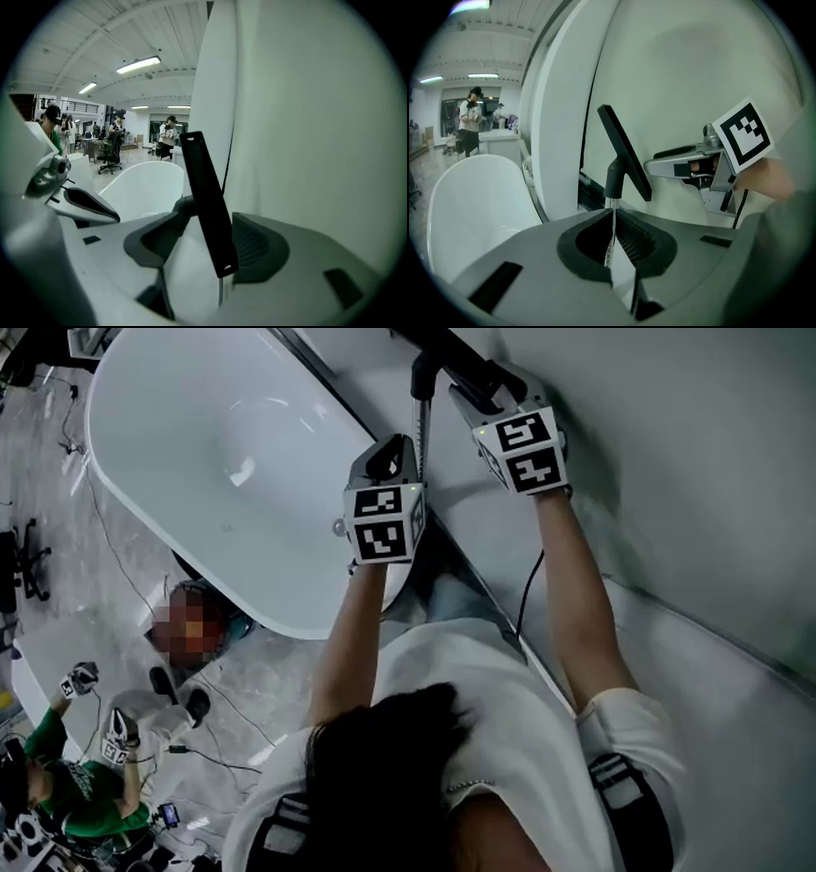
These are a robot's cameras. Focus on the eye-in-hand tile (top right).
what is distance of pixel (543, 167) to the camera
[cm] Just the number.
34.5
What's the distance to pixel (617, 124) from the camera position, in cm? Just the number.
16.9
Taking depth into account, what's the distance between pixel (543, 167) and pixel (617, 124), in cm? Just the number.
35.7
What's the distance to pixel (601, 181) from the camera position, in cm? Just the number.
39.4
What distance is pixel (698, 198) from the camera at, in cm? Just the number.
17.9
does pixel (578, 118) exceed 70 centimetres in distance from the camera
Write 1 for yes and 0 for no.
0
